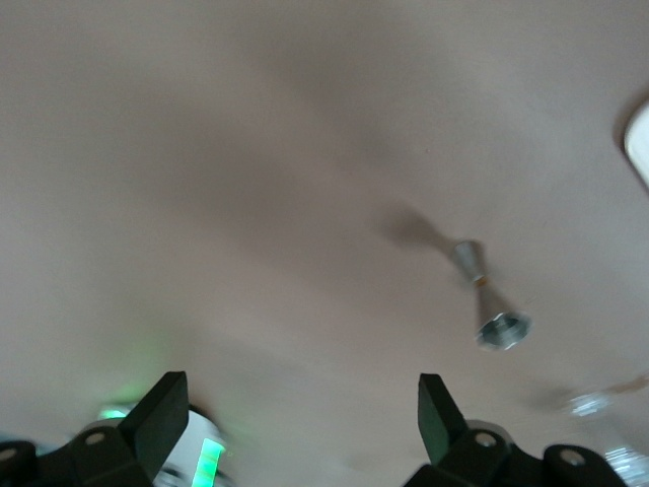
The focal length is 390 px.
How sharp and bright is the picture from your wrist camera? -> The picture is soft and slightly blurry, with dim, uneven lighting.
Need depth of the spot at (390, 311) from the camera. -> approx. 500 mm
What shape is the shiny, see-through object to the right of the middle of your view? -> Like an hourglass, narrow in the middle
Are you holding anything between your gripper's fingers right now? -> No, the black fingers are apart with nothing visible held between them.
